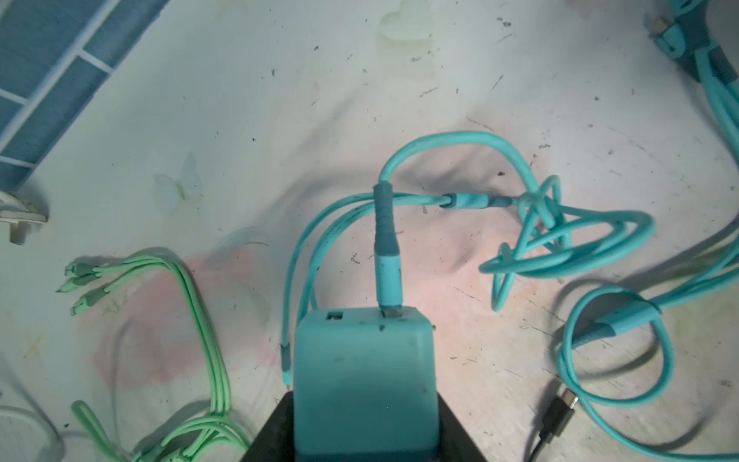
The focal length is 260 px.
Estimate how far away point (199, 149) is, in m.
0.198
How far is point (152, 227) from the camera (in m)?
0.205
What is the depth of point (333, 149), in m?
0.175
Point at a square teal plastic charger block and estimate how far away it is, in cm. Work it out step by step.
Location: (365, 376)
Edge pixels: (293, 385), (435, 383)
Apparent size = √((435 - 293)² + (385 - 383)²) = 142 px
Physical size ≈ 3.9 cm
Distance = focal length × physical size / apparent size = 260 × 3.9 / 142 = 7.1 cm
